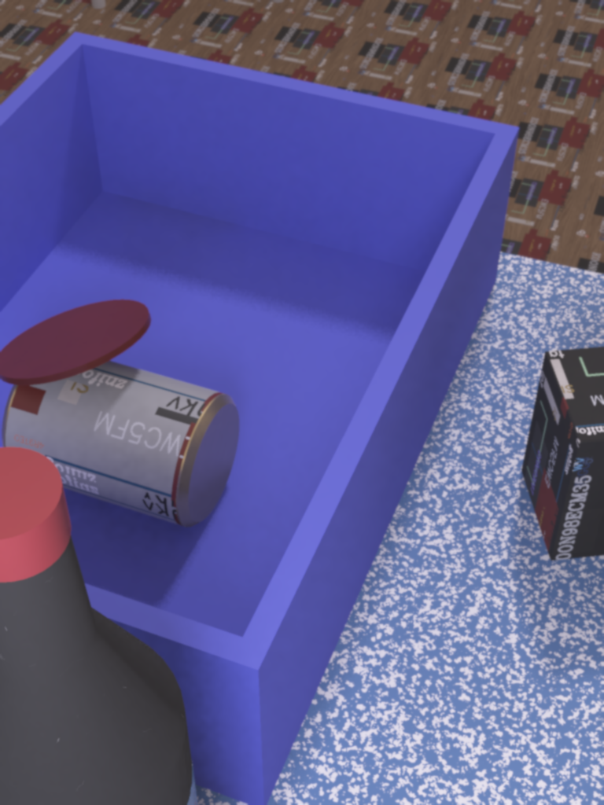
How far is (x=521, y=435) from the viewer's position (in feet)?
2.381

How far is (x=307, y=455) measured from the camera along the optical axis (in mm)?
710

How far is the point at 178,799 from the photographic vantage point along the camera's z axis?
15.52 inches

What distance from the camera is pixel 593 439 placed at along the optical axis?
594 mm

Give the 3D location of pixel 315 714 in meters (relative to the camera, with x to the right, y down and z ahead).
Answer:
(0.007, 0.151, 0.598)

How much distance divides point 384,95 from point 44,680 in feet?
7.062

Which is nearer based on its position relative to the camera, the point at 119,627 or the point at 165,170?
the point at 119,627

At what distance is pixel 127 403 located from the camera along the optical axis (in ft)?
2.091

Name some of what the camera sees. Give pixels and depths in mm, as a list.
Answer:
- can (130,439): 630 mm

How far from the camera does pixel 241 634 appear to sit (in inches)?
24.66

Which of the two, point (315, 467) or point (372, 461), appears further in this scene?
point (315, 467)

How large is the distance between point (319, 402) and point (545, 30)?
2.022 m

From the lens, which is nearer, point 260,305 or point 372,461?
point 372,461

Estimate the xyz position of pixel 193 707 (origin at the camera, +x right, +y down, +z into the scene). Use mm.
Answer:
(-46, 129, 520)

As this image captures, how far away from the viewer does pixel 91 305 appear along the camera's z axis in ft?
2.275

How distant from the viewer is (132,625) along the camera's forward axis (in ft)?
1.613

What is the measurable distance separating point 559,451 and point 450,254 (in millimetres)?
119

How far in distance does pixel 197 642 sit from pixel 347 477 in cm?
10.5
